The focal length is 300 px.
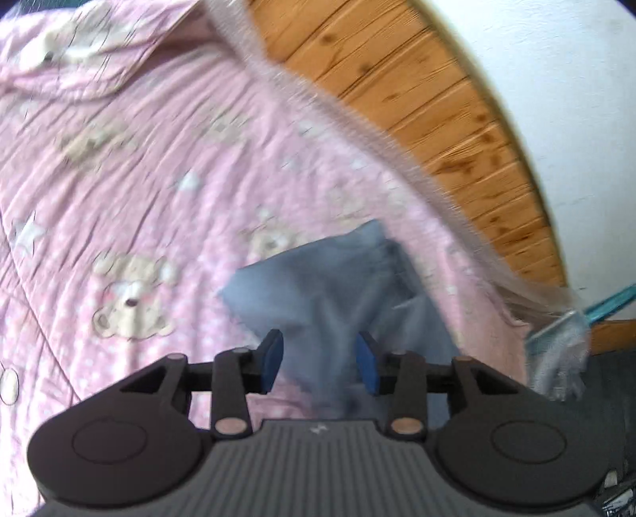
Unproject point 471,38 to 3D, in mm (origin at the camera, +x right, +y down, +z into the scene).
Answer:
(202, -304, 267)

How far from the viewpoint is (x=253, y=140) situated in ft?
0.889

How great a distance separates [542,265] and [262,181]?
0.740 metres

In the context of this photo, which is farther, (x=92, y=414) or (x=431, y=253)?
(x=431, y=253)

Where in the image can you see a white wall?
(556, 79)

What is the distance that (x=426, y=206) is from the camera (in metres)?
0.504

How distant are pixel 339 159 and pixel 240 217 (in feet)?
0.644

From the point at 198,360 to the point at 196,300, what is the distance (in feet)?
0.130

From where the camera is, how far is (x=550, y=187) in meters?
0.447

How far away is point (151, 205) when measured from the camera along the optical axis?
0.580 feet

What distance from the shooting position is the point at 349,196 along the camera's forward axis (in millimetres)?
362

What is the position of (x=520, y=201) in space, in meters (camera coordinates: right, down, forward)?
(0.398, -0.130, 0.482)

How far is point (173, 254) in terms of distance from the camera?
178mm

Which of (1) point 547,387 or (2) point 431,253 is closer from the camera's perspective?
(2) point 431,253

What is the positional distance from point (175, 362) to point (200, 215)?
0.485 feet

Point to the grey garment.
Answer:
[338, 286]

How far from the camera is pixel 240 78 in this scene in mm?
279

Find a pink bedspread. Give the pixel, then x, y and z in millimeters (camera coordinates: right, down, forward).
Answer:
[131, 166], at (-135, -71, 172)

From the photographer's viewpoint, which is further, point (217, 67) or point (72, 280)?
point (217, 67)

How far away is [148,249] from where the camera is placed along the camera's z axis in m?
0.167
